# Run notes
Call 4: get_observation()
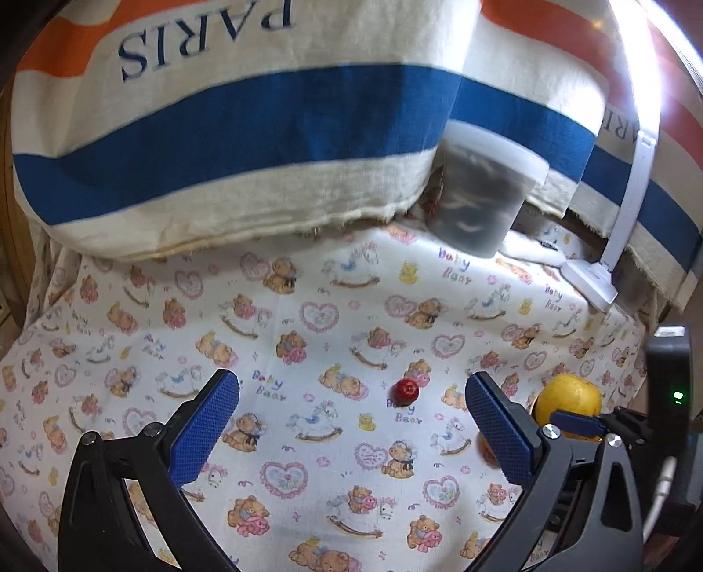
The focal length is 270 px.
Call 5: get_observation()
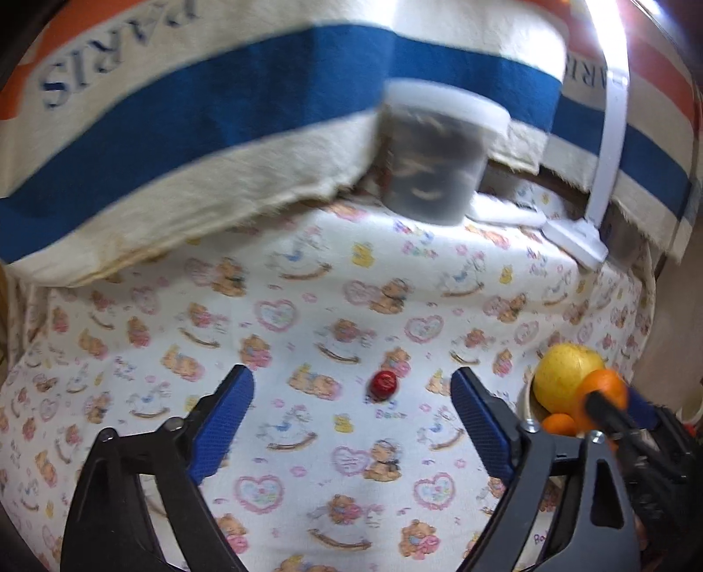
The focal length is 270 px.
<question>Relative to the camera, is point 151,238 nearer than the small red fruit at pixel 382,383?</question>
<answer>yes</answer>
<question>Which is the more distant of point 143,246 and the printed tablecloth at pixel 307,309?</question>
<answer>The printed tablecloth at pixel 307,309, it's more distant.</answer>
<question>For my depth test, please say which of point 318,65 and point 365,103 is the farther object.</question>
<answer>My answer is point 365,103.</answer>
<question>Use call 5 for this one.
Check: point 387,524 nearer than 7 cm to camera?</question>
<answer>no</answer>
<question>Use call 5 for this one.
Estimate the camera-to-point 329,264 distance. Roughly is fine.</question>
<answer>Depth: 20 cm.</answer>
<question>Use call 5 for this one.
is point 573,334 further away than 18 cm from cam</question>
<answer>yes</answer>
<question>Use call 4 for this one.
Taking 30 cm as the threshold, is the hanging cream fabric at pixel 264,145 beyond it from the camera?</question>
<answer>no</answer>
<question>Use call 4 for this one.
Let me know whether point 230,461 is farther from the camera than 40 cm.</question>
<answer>no</answer>
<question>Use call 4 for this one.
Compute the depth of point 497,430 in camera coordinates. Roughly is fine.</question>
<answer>About 8 cm from the camera.</answer>
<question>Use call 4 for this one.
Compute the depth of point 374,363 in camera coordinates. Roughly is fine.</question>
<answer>It's 27 cm away.</answer>
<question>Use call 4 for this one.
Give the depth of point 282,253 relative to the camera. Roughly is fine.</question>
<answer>That's 22 cm.</answer>
